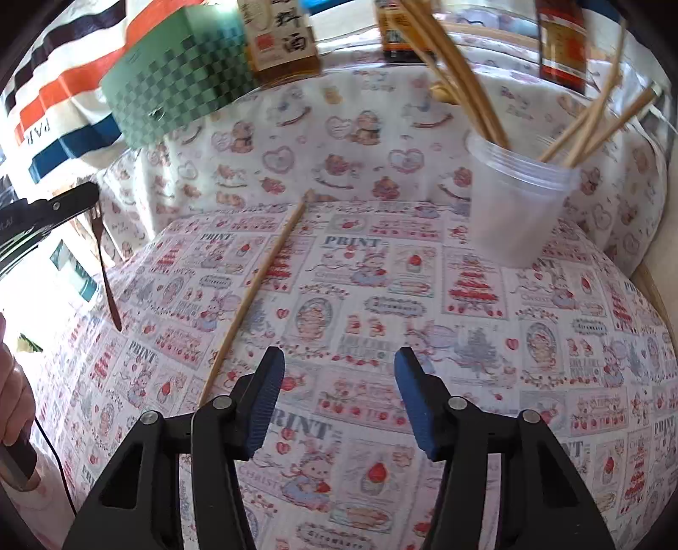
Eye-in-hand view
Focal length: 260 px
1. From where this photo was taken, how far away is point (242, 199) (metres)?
I'd estimate 0.312 m.
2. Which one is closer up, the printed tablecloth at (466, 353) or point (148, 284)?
It's the printed tablecloth at (466, 353).
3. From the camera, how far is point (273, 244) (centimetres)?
Estimated at 25.9 cm.
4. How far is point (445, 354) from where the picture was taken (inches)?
6.2 in.
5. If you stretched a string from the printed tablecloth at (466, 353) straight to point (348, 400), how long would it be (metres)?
I get 0.084 m.
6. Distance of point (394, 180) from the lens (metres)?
About 0.253 m.
